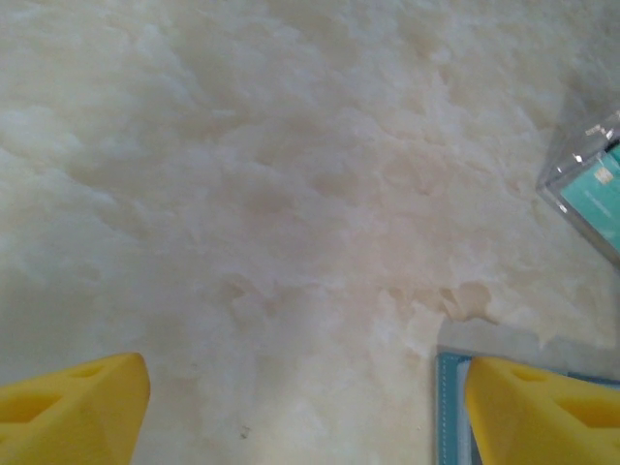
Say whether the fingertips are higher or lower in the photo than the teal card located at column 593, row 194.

lower

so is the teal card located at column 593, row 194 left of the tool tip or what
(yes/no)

no

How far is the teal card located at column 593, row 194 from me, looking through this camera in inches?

11.2 inches

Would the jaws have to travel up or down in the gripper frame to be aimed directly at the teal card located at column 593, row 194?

down

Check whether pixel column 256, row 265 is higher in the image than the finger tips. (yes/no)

yes

